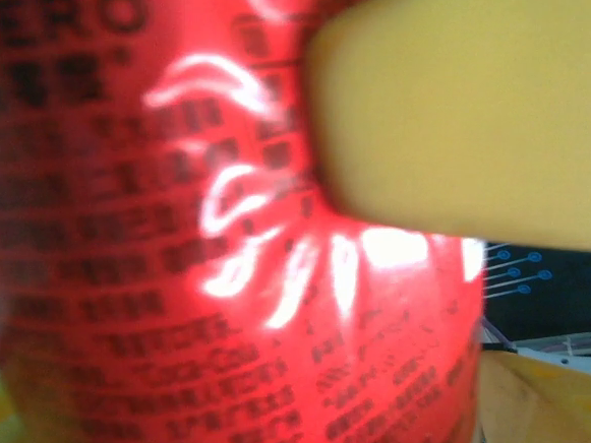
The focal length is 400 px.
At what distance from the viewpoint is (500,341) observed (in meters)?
0.665

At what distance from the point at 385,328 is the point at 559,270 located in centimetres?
64.1

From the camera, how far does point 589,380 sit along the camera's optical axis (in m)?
0.073

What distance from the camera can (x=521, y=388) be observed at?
0.073 m

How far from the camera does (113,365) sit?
49 millimetres

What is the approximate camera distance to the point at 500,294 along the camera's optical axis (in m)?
0.646

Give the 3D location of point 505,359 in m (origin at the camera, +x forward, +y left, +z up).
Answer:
(0.082, -0.044, -0.029)

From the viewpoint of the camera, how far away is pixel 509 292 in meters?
0.635

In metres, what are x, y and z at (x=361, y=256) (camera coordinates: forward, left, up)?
(0.055, -0.009, -0.005)

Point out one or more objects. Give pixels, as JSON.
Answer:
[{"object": "held bottle", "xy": [177, 289]}]

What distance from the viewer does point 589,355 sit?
1.831 ft

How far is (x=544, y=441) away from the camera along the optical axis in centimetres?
6.6

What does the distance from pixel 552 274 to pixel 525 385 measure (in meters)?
0.615
